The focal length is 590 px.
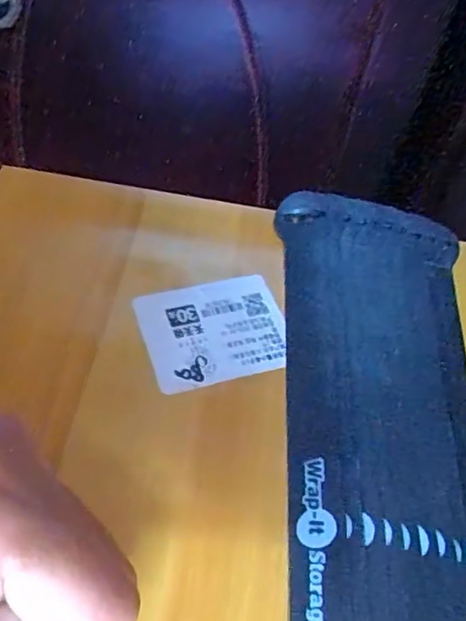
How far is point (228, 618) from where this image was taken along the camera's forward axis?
0.175m

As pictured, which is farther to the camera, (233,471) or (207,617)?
(233,471)

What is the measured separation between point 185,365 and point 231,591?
3.40 inches

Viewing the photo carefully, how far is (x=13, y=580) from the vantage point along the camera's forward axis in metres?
0.121

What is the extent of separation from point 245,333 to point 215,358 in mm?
18

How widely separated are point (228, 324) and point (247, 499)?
0.080 meters

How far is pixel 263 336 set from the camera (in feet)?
0.813

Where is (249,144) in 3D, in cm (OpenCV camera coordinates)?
(1.2, -12.8, 46.4)

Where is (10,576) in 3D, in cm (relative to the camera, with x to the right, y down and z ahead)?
(-4.7, 5.6, 12.0)

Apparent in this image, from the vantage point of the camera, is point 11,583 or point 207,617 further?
point 207,617

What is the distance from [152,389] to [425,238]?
0.503 ft

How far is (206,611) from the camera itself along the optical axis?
0.176 meters

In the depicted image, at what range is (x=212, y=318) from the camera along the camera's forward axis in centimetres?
25.1

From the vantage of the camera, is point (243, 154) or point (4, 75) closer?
point (4, 75)

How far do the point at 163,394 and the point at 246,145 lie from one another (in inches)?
11.50

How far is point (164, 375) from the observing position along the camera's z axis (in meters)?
0.229

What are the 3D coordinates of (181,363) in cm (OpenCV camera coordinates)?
(-2.1, 2.1, 23.4)

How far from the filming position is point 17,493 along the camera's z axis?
12.6 centimetres

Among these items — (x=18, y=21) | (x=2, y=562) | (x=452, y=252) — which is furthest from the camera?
(x=18, y=21)

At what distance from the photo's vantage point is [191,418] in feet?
0.709

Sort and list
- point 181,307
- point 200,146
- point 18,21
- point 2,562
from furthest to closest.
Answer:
point 200,146, point 18,21, point 181,307, point 2,562

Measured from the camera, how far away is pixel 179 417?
0.710 ft

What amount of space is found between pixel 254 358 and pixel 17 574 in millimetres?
136
